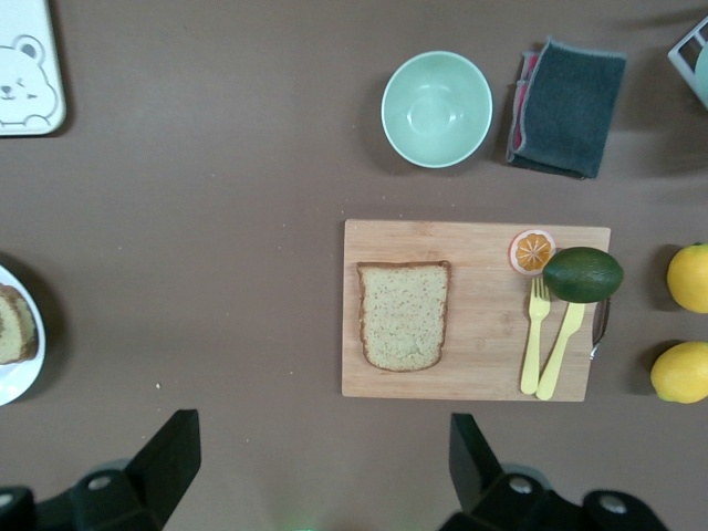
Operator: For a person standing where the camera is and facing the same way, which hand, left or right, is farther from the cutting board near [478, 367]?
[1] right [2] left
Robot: 2
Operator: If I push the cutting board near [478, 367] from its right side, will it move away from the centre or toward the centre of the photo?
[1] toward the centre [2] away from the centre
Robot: 1
